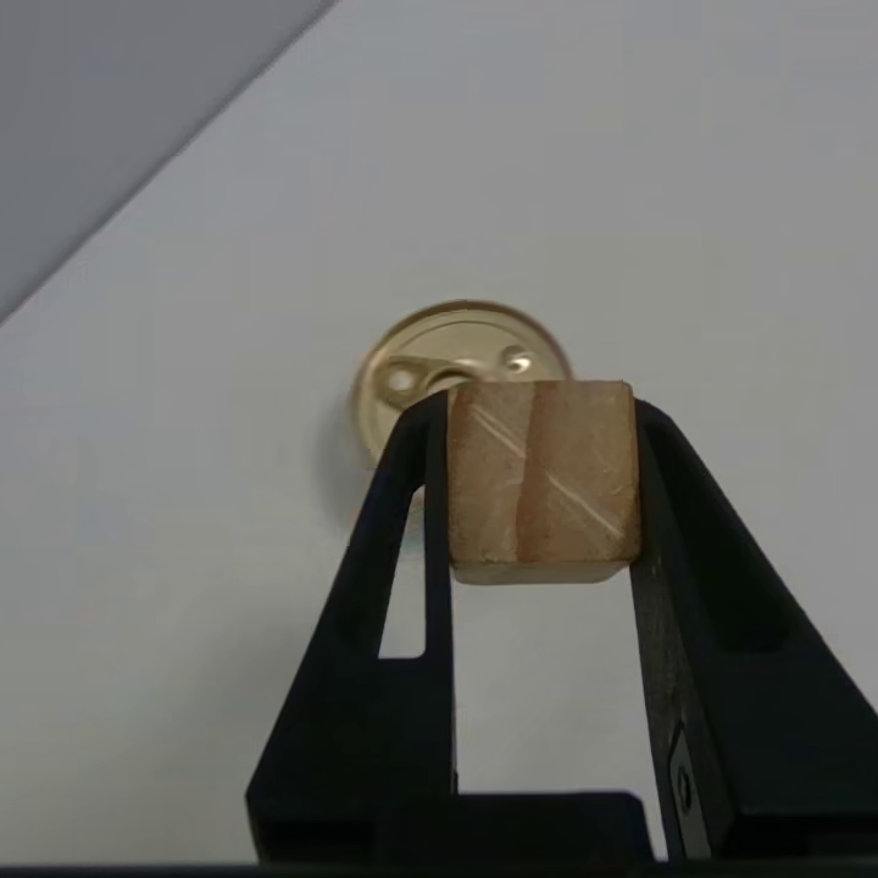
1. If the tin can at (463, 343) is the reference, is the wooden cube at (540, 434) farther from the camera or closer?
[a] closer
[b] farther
[a] closer
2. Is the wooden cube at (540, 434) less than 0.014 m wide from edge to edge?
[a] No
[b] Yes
[a] No
